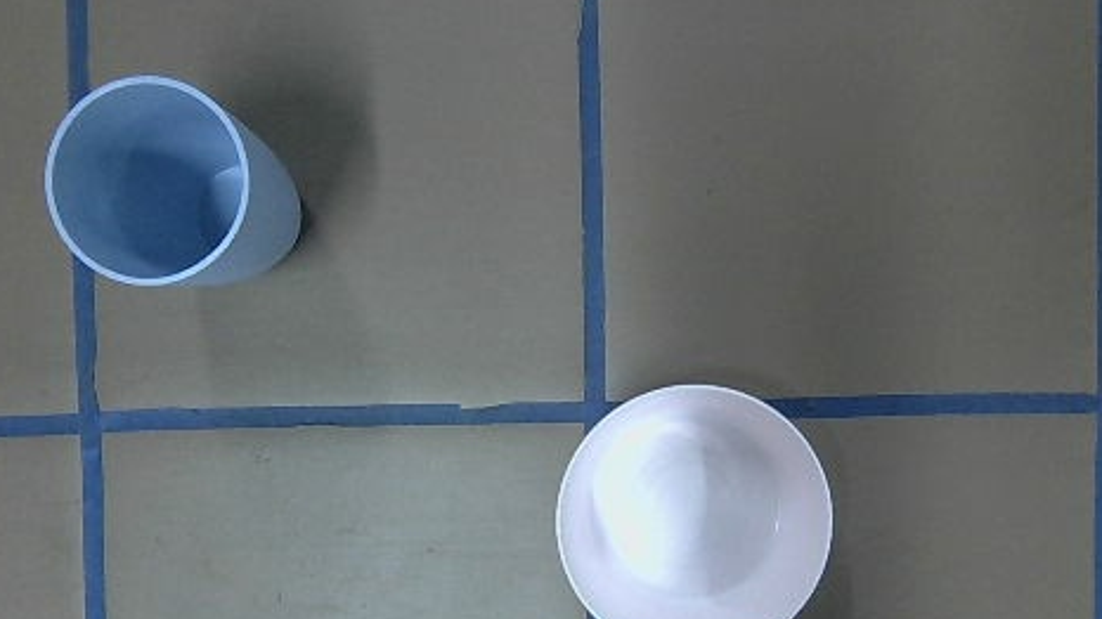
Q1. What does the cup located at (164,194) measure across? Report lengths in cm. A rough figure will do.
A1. 9 cm.

